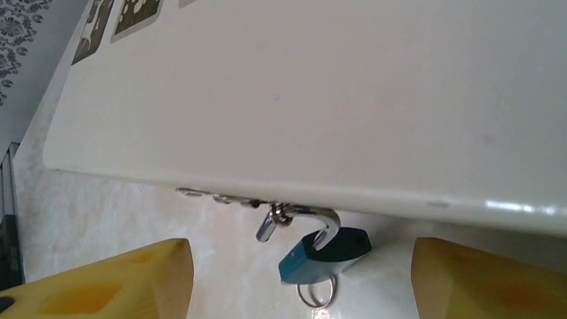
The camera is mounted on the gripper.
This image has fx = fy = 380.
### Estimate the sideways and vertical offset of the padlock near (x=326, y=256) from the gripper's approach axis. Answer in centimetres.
You'd move 0.8 cm to the right and 2.0 cm down.

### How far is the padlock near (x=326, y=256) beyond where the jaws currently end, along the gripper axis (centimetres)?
About 2.0 cm, forward only.

